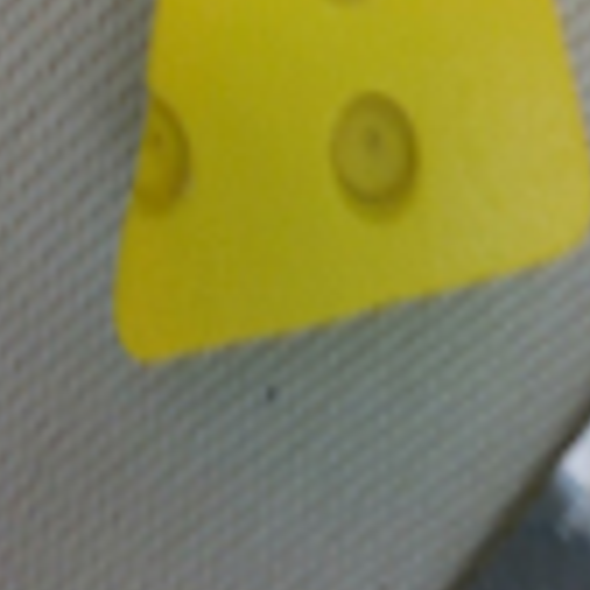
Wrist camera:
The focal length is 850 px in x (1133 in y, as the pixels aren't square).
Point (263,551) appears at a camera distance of 13.1 centimetres.
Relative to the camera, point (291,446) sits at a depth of 12.6 centimetres.
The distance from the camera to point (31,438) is 12.8 centimetres.
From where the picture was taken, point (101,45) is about 11.4 centimetres away.
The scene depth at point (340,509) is 12.9 centimetres.
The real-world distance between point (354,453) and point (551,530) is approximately 2.9 centimetres.
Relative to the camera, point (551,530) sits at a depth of 12.3 centimetres.
